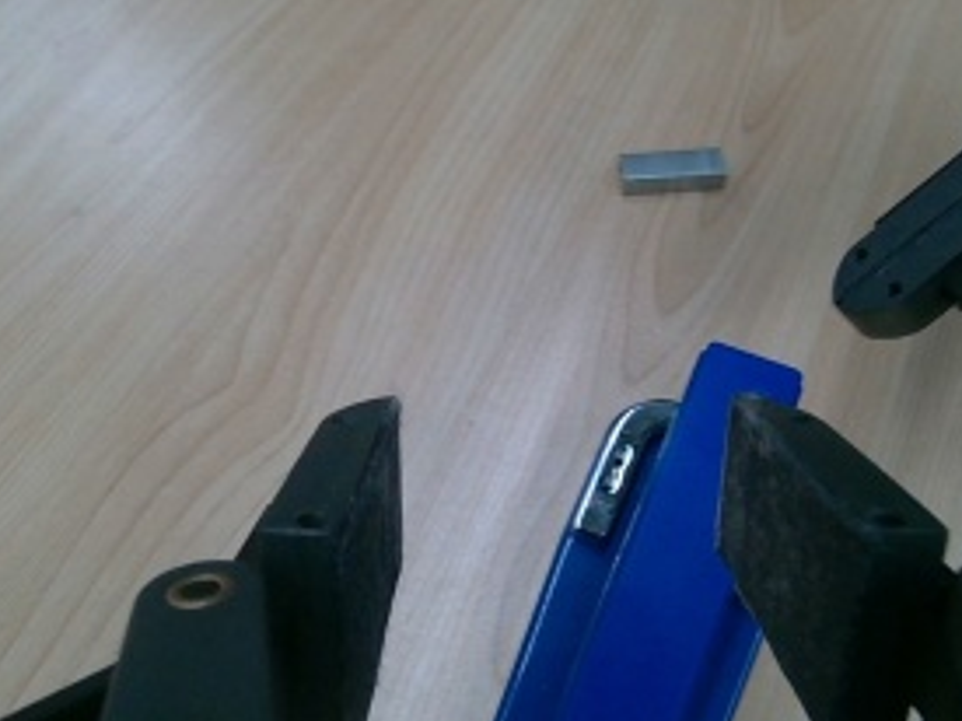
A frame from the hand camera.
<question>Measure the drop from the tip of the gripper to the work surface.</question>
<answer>4 inches</answer>
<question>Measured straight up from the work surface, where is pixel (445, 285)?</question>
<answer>0 inches</answer>
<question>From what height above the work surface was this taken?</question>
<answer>8 inches</answer>
